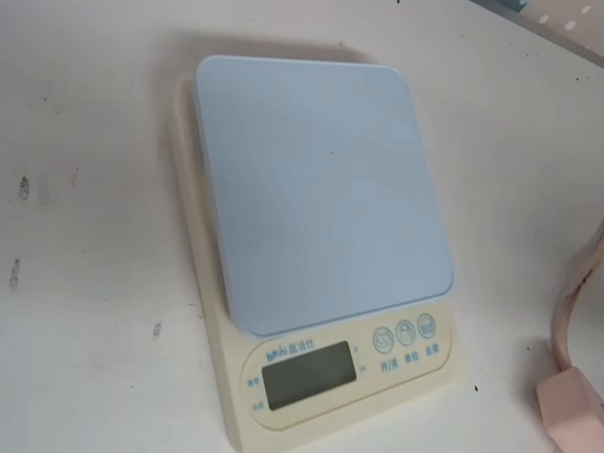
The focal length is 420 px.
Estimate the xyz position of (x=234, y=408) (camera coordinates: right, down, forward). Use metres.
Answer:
(-0.030, 0.073, 0.178)

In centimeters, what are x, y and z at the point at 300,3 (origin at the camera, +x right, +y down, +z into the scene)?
(-0.2, -13.2, 27.9)

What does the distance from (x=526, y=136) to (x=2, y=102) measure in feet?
1.140

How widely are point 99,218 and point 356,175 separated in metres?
0.126

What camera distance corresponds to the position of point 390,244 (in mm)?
220

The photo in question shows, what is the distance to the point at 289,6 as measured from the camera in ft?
0.898

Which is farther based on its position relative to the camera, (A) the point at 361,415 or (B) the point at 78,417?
(A) the point at 361,415

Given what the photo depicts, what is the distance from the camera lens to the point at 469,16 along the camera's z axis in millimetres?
354

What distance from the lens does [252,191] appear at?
19.1cm

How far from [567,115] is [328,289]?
0.976ft

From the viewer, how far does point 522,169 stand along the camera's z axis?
0.335 metres

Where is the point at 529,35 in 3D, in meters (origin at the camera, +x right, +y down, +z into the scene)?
(0.190, -0.149, 0.383)

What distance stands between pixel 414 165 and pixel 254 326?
0.125 m

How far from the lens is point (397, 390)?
21.7 cm

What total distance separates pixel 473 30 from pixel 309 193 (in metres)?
0.233

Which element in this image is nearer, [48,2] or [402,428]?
[48,2]

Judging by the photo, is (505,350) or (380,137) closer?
(380,137)

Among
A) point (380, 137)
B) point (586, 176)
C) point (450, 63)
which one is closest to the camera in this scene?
point (380, 137)

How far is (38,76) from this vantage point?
19.4 cm

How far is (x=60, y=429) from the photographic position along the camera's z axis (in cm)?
16.3

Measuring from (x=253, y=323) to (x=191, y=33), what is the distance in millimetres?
156

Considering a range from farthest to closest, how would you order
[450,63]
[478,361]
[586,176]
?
1. [586,176]
2. [450,63]
3. [478,361]

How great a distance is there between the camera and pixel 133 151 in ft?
0.675
